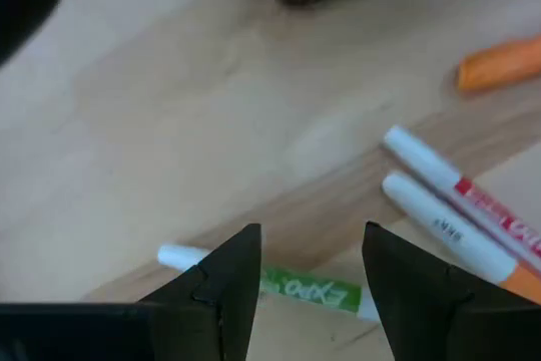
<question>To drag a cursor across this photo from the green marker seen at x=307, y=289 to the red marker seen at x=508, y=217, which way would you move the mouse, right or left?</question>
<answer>Right.</answer>
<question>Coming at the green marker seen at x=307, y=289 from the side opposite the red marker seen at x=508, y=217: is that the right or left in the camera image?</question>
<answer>Left.</answer>
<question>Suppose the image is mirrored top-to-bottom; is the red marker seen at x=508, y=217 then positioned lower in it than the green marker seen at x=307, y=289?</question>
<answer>Yes.</answer>
